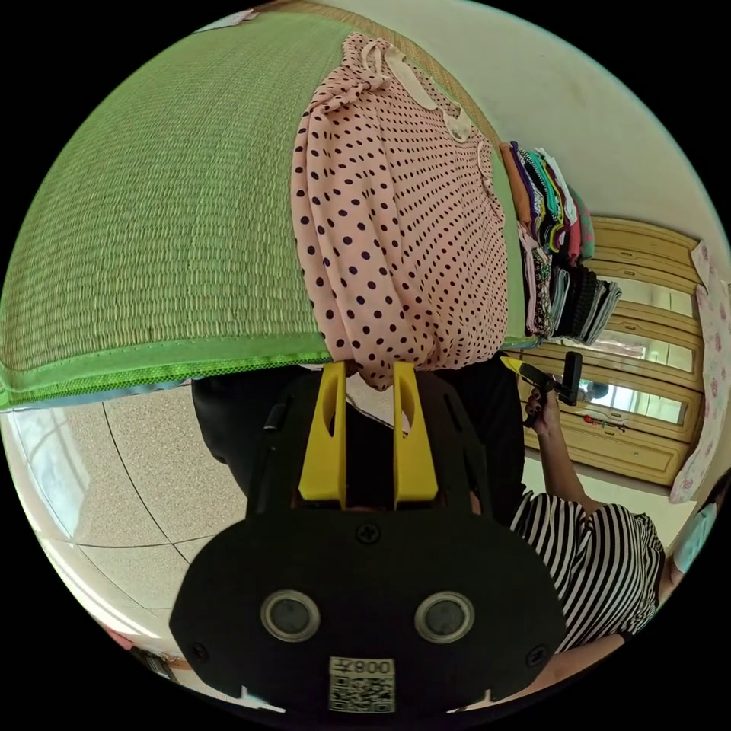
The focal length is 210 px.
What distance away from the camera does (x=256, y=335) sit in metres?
0.179

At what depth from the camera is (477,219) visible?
44.8cm

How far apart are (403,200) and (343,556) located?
15.84 inches

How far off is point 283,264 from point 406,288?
0.547 ft

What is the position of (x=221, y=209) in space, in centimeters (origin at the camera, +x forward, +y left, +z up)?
(13.7, 13.7, 15.2)

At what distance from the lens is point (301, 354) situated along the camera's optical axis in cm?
21.7

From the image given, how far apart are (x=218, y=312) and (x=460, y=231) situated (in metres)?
0.473

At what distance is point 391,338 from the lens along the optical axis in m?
0.267

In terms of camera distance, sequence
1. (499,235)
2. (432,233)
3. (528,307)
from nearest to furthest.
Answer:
(432,233) < (499,235) < (528,307)

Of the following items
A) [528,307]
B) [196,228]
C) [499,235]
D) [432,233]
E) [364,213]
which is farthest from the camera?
[528,307]

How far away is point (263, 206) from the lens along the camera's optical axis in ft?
0.528

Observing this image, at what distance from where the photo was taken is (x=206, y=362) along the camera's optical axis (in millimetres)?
153

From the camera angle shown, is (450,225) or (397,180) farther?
(450,225)

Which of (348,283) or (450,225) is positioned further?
(450,225)

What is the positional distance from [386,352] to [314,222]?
6.90 inches

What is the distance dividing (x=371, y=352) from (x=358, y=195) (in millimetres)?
195

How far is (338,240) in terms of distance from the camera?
0.674ft

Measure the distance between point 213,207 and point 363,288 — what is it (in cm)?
18.0

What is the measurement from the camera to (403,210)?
0.278m

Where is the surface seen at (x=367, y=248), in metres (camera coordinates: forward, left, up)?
(0.221, 0.000, 0.140)

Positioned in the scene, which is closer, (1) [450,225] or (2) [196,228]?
(2) [196,228]

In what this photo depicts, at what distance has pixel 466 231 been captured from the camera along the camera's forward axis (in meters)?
0.414

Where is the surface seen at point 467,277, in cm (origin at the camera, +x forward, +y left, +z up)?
(41.2, -21.8, 20.5)
